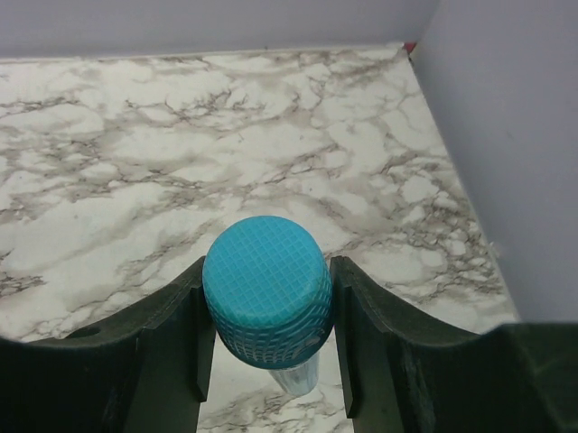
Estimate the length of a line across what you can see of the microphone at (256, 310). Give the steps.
Actual size ≈ 3.9 cm
Opposite edges: (214, 321), (331, 292)
Size in the image = sqrt((331 - 214)^2 + (321 - 292)^2) = 121 px
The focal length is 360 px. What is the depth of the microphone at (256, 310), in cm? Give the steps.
Distance = focal length * actual size / size in the image = 360 * 3.9 / 121 = 11.6 cm
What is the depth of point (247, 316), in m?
0.105
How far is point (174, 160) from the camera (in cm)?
47.2
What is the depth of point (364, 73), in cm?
58.3
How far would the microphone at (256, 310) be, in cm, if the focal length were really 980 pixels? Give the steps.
Distance = focal length * actual size / size in the image = 980 * 3.9 / 121 = 31.6 cm
